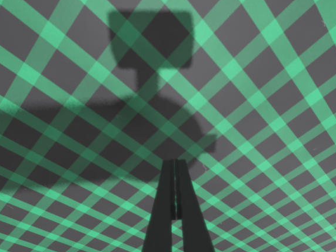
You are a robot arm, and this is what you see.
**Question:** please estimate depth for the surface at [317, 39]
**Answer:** 3.9 in from the camera.

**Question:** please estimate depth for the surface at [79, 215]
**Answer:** 6.8 in from the camera.

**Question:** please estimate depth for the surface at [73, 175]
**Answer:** 5.8 in from the camera.

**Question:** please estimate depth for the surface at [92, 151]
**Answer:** 5.3 in from the camera.

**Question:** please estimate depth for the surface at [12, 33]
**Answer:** 3.7 in from the camera.

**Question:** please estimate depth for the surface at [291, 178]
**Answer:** 6.2 in from the camera.

